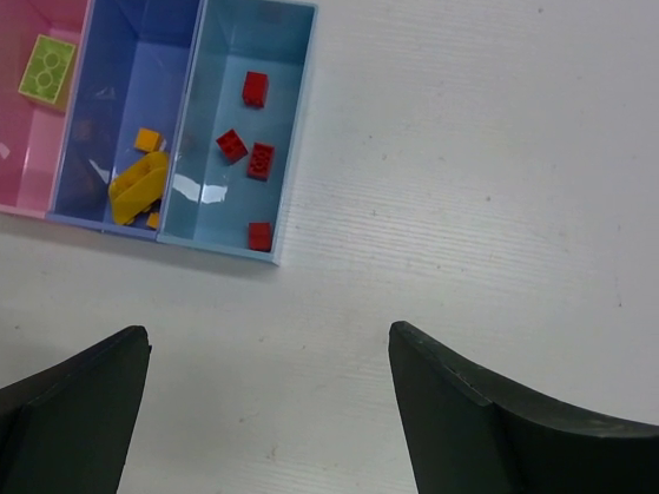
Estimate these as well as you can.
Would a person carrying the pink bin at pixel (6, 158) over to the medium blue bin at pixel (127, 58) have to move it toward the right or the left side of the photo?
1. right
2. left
1. right
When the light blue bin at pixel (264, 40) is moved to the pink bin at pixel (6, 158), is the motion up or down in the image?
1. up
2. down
2. down
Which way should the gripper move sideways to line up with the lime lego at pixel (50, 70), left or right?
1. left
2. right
1. left
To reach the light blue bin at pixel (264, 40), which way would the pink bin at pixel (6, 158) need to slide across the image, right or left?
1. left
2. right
2. right
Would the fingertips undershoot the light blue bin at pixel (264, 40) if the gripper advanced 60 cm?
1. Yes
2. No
2. No
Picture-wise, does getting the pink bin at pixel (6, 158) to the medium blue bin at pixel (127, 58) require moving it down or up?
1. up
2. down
1. up
